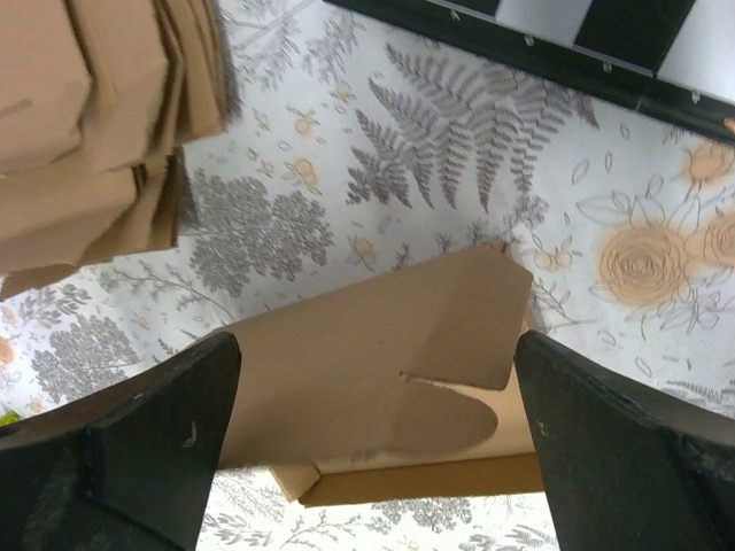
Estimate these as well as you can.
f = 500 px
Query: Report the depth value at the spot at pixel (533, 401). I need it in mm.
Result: about 132 millimeters
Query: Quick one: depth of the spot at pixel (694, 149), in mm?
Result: about 223 millimeters
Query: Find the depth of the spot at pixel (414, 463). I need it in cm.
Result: about 33.1 centimeters
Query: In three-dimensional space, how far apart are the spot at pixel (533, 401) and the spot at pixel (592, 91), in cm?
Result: about 15.1 centimeters
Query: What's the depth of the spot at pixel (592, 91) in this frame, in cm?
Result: about 21.4 centimeters
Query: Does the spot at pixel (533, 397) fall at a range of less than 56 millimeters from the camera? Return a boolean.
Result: false
